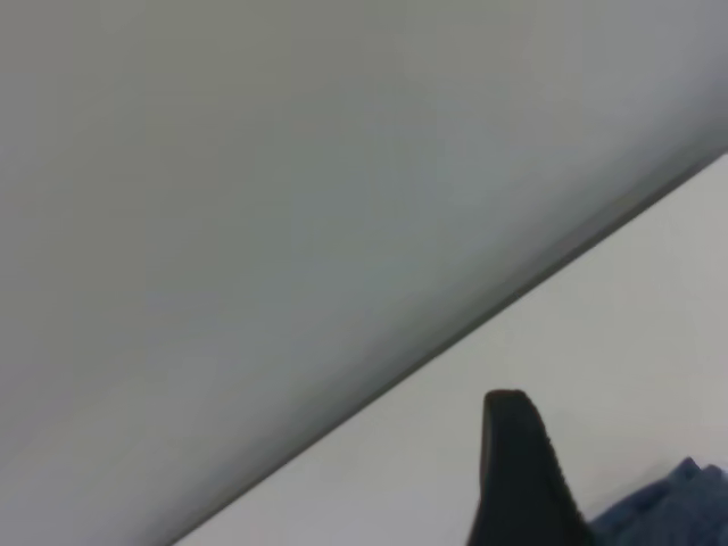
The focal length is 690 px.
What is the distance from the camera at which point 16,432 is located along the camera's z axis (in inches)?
15.65

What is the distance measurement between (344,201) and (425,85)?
79mm

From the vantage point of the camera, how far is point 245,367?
0.463m

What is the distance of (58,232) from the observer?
0.328m

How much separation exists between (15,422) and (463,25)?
325 mm

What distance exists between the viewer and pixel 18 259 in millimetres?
329

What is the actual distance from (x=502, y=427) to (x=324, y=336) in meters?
0.376

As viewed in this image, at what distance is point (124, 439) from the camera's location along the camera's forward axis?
44.8 centimetres

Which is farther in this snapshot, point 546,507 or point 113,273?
point 113,273

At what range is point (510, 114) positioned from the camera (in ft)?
1.377

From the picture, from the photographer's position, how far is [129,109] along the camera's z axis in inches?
11.95

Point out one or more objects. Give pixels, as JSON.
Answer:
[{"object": "pants", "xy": [677, 513]}]

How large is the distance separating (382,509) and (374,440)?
0.050 metres

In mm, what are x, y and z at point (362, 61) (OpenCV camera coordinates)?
(-5, -106, 341)

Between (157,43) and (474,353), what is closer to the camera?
(157,43)

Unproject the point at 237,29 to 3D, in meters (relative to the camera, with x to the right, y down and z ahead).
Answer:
(-0.058, -0.108, 0.301)

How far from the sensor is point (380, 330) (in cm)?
50.6

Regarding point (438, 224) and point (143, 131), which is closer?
point (143, 131)
